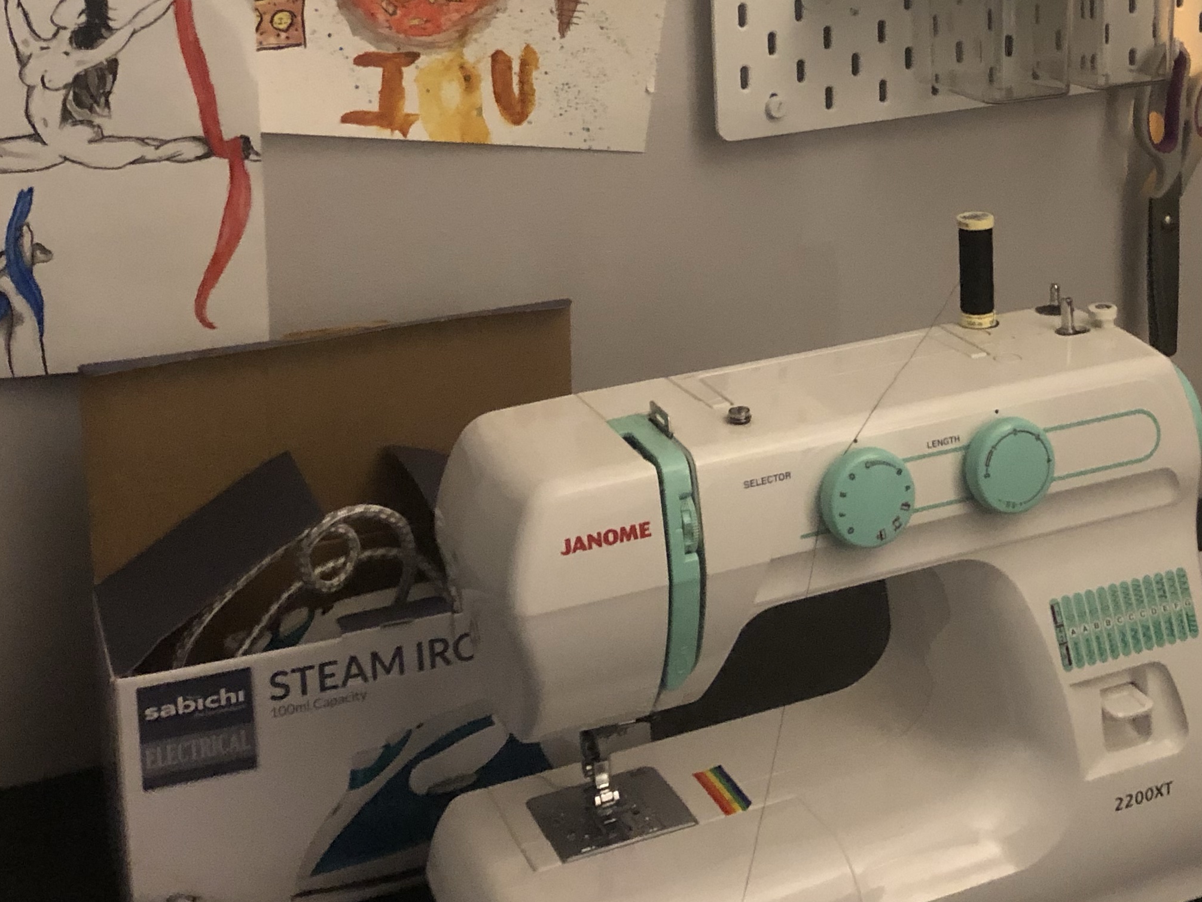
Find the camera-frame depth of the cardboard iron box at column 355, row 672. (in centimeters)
133.8 cm
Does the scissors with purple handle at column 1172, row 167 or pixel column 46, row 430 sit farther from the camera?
The scissors with purple handle at column 1172, row 167
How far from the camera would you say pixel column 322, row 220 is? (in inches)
57.9 in
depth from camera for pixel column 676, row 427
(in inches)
50.1 in
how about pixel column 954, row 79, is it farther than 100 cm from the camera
Yes
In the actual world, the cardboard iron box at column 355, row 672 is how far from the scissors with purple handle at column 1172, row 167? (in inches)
23.9 in
